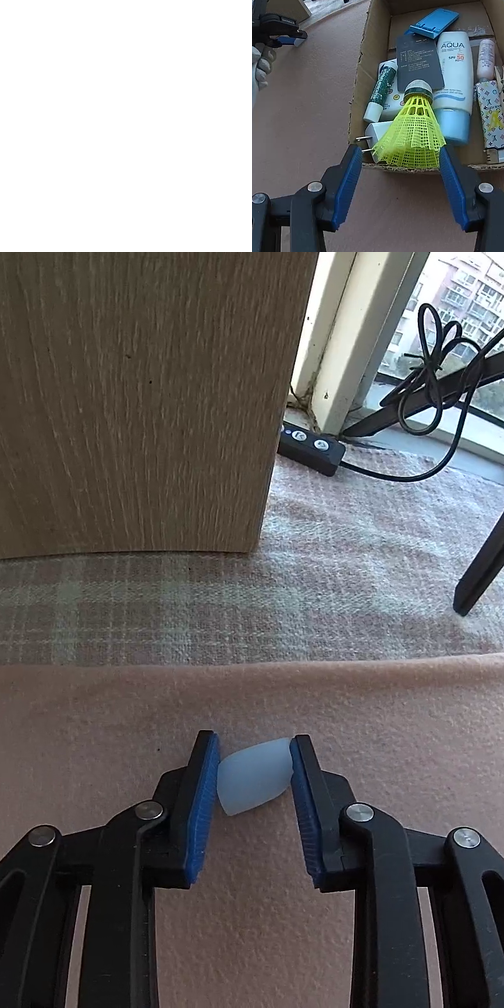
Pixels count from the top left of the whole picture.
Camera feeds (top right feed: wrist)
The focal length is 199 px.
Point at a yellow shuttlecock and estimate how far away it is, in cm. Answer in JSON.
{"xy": [414, 128], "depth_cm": 14.8}
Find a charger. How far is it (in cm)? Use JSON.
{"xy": [376, 131], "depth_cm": 17.9}
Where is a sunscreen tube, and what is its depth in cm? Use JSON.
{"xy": [455, 74], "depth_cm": 19.6}
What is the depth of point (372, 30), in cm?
24.7
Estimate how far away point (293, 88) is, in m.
0.334
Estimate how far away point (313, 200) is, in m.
0.066
